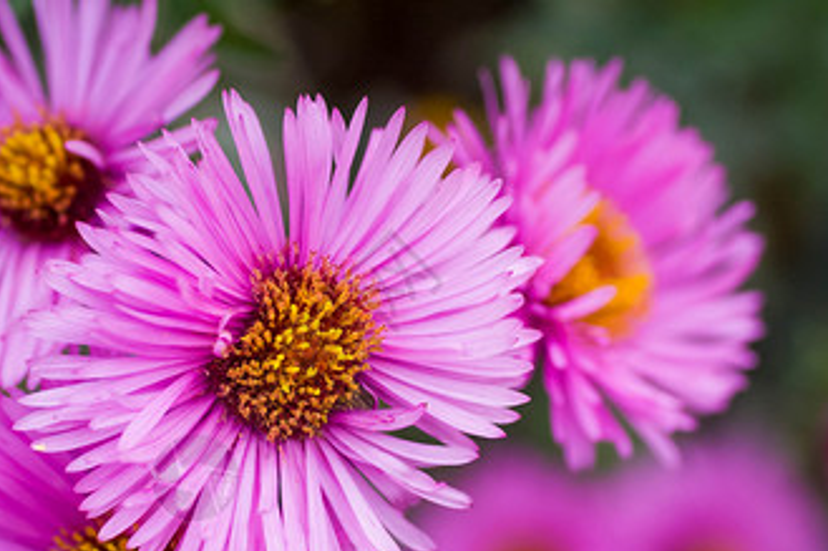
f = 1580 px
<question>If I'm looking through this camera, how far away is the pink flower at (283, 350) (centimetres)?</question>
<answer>12</answer>
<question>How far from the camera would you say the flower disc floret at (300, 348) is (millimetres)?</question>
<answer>121</answer>
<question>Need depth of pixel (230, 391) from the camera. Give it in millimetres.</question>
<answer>120</answer>
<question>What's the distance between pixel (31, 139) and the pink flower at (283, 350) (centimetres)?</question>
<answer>3</answer>
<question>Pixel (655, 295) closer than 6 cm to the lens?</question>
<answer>nope</answer>
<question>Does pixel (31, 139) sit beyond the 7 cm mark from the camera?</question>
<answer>yep</answer>
